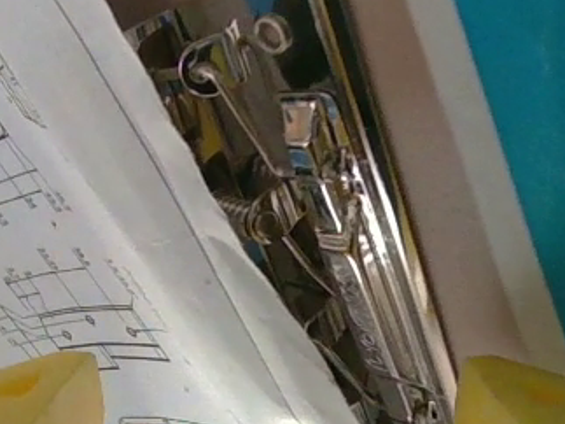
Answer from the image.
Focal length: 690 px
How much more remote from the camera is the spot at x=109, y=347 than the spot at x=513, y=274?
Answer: about 7.0 cm
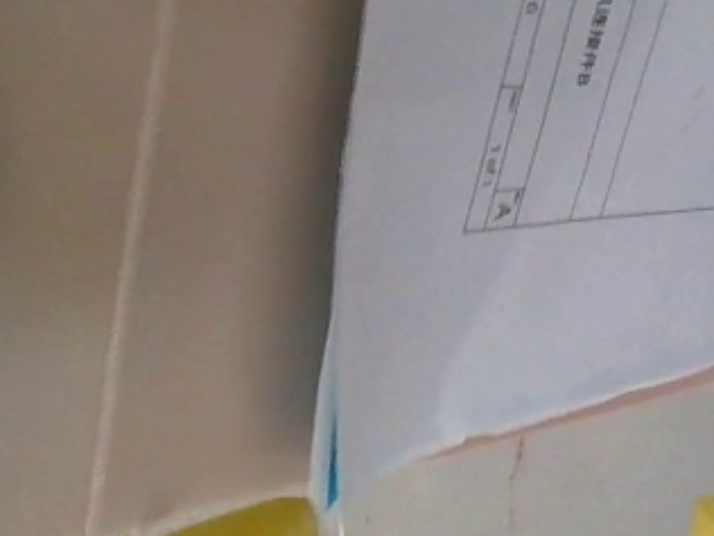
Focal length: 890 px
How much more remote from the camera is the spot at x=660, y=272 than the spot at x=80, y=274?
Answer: about 7.0 cm
